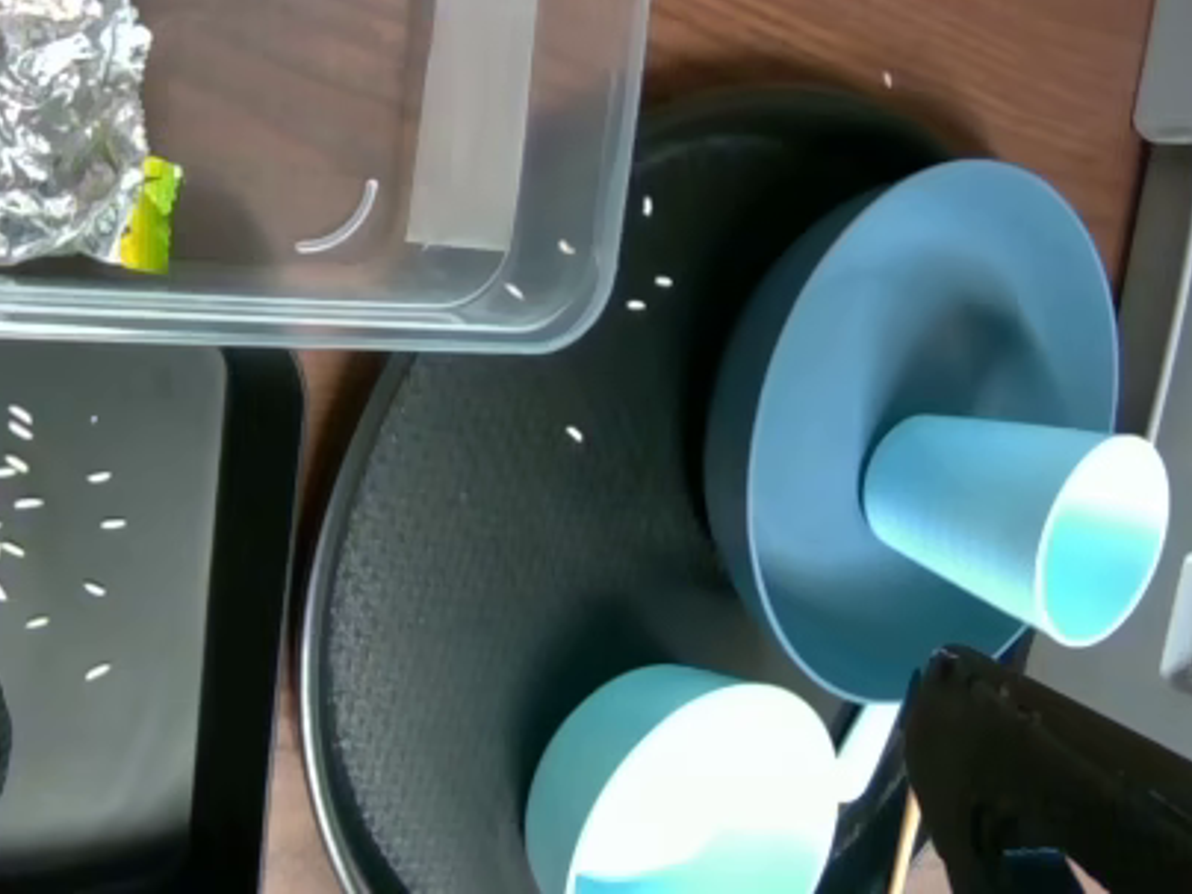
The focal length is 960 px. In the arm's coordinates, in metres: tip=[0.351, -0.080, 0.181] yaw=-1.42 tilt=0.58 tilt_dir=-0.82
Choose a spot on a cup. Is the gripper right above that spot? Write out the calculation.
Cup: at (1019, 506)
Where the gripper would land: (124, 402)
Gap right in the picture: about 0.277 m
Gap up in the picture: about -0.045 m
Picture right, in the arm's axes = (cos(yaw), sin(yaw)) = (cos(-1.42), sin(-1.42)) = (0.150, -0.989)
Picture up, in the arm's axes = (-sin(yaw), cos(yaw)) = (0.989, 0.150)
Move = gap right * picture right + gap up * picture up = 0.277 * (0.150, -0.989) + (-0.045) * (0.989, 0.150) = (-0.003, -0.281) m
Target = tip + move = (0.351, -0.080) + (-0.003, -0.281) = (0.348, -0.361) m
Length of the move = sqrt((-0.003)^2 + (-0.281)^2) = 0.281 m
Lined up (within 0.02 m)? 0.281 >= 0.02, so no
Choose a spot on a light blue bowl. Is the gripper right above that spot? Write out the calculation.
Light blue bowl: at (933, 305)
Where the gripper would land: (124, 402)
Gap right in the picture: about 0.319 m
Gap up in the picture: about 0.017 m
Picture right, in the arm's axes = (cos(yaw), sin(yaw)) = (cos(-1.42), sin(-1.42)) = (0.150, -0.989)
Picture up, in the arm's axes = (-sin(yaw), cos(yaw)) = (0.989, 0.150)
Move = gap right * picture right + gap up * picture up = 0.319 * (0.150, -0.989) + 0.017 * (0.989, 0.150) = (0.065, -0.313) m
Target = tip + move = (0.351, -0.080) + (0.065, -0.313) = (0.416, -0.393) m
Length of the move = sqrt(0.065^2 + (-0.313)^2) = 0.320 m
Lined up (within 0.02 m)? 0.320 >= 0.02, so no
